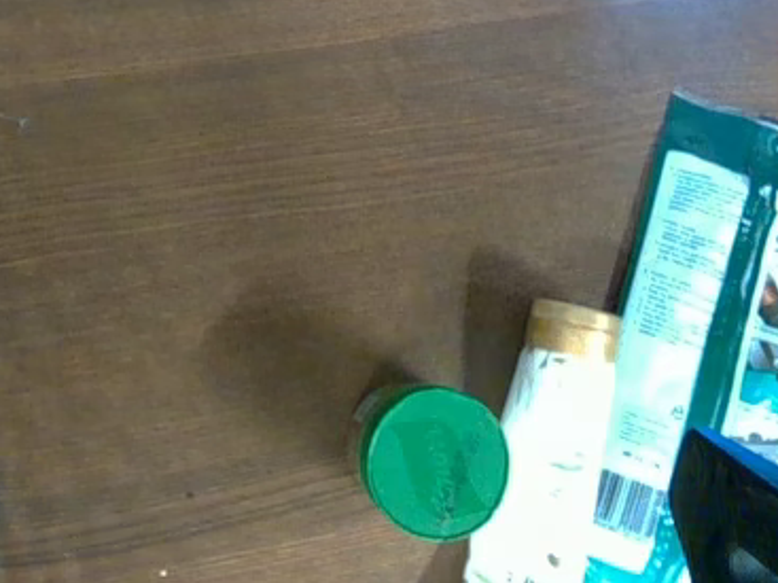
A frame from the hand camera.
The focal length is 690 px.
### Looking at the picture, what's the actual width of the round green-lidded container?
69 mm

